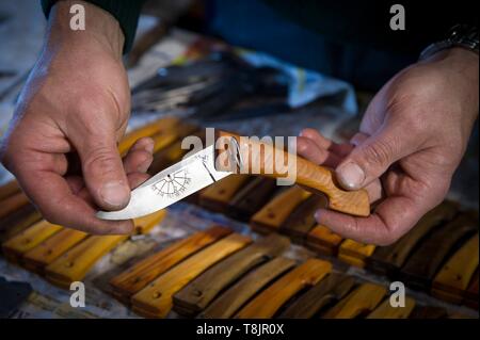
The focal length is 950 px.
How far back from the lens is the polished steel blade @ x=170, y=185, in mm? Leave out the unit.
626

How far back from the lens is the wristwatch @ x=456, y=41, in mm? Leave out the unit.
783

How far back from the lens is the amber colored handle scale @ x=303, y=172, in mm? Leave out the unit.
676

How far back from the lens is the dark handle scale @ x=226, y=274, in mm? Leave out the unit.
763

